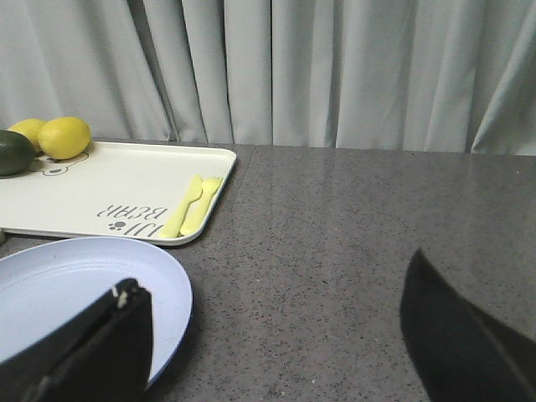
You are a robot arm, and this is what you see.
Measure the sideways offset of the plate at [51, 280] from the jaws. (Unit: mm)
217 millimetres to the left to line up with the plate at [51, 280].

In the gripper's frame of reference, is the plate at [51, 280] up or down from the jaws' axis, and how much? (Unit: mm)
In gripper coordinates, the vertical correction needed to align with the plate at [51, 280] is 157 millimetres down.

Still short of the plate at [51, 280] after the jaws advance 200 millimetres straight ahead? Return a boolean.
true

